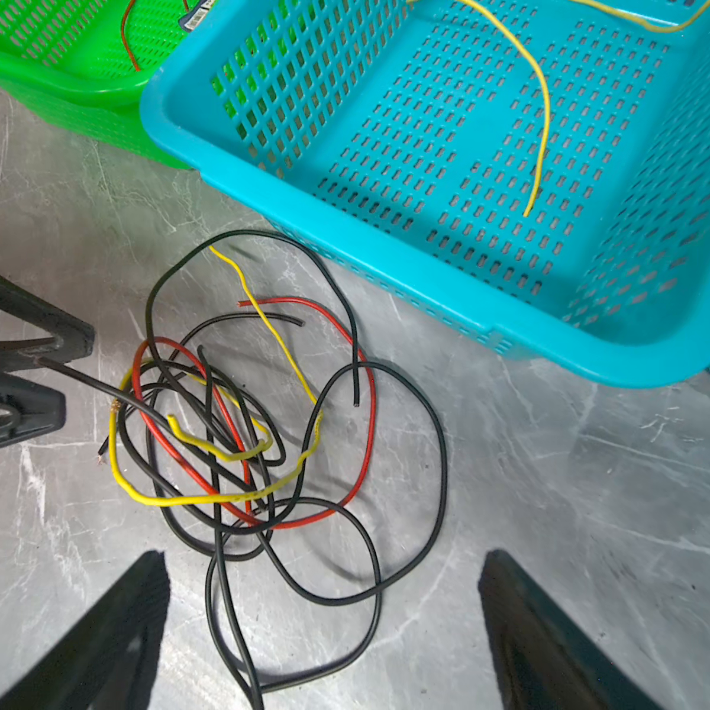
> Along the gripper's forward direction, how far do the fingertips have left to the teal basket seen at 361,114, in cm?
Roughly 29.3 cm.
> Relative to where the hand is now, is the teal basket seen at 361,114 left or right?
right
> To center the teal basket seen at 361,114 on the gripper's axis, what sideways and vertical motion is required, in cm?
Right 2.1 cm, up 10.1 cm.
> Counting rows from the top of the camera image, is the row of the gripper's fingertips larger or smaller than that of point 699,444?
Larger.
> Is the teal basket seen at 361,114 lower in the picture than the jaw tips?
No.
